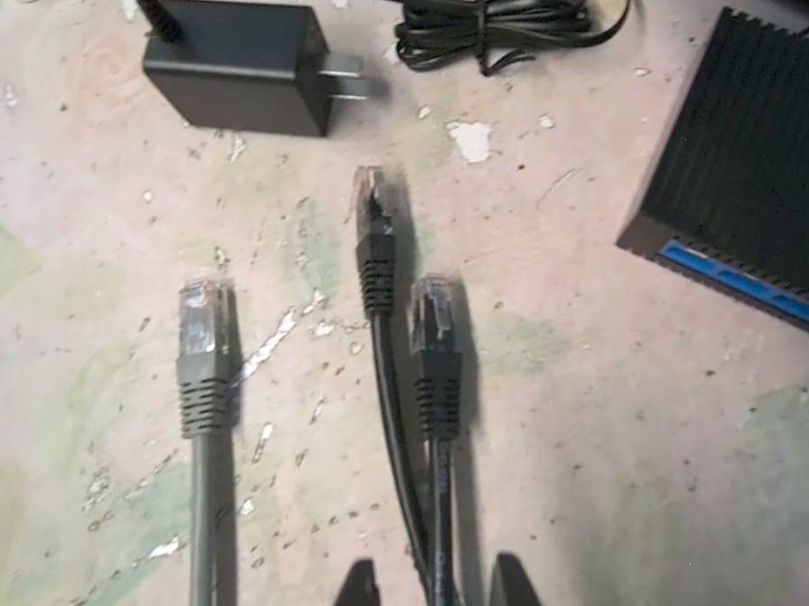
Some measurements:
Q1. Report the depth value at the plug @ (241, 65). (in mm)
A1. 178 mm

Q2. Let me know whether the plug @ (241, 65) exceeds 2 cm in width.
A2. Yes

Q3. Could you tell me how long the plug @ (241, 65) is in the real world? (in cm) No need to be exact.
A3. 7 cm

